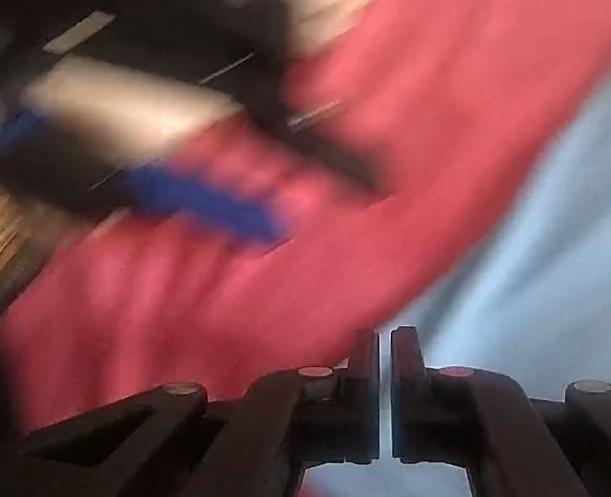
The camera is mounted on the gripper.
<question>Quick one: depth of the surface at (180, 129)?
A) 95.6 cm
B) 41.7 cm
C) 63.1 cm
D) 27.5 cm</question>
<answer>D)</answer>
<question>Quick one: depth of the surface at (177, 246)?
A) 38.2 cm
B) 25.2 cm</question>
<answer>B)</answer>
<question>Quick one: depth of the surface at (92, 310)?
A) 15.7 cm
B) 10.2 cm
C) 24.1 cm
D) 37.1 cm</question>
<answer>C)</answer>
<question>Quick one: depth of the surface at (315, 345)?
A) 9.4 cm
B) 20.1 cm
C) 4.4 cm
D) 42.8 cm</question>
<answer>B)</answer>
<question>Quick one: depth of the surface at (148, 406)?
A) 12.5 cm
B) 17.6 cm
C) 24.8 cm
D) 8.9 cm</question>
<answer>D)</answer>
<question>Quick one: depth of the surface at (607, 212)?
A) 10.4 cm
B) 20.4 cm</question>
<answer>B)</answer>
